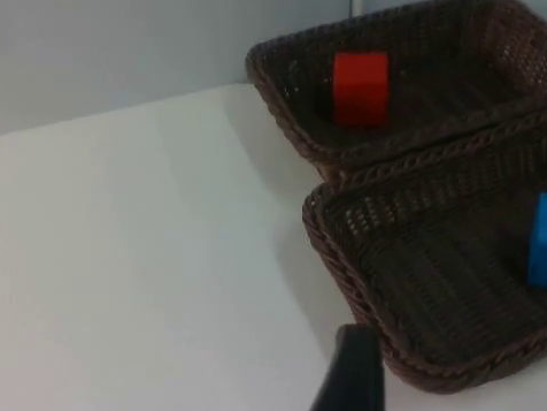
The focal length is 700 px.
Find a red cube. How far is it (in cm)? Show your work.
Position in the image: (361, 73)
Opposite edges: (360, 53), (360, 126)
Span in pixels = 126 - 53 = 73 px
True span ≈ 6.7 cm
Depth = focal length · true span / span in pixels = 700 · 6.7 / 73 = 64.2 cm
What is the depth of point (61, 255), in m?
0.587
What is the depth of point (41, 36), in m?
0.646
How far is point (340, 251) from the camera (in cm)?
49.4
